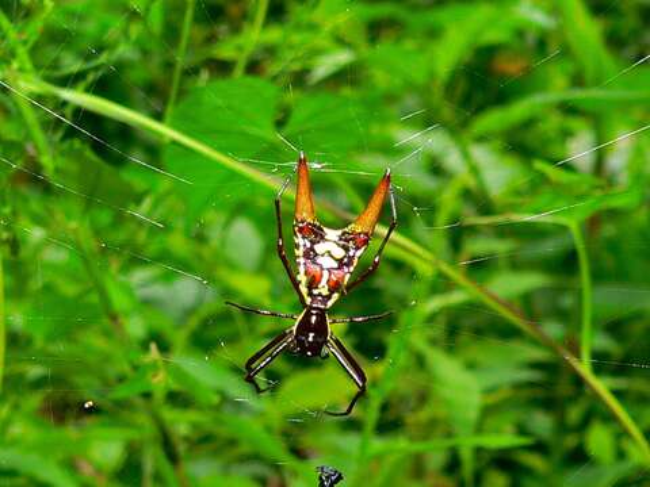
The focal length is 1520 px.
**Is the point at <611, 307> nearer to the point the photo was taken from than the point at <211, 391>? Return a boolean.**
false

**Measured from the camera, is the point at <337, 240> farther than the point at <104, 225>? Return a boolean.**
false

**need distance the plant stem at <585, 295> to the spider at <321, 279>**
2.9 centimeters

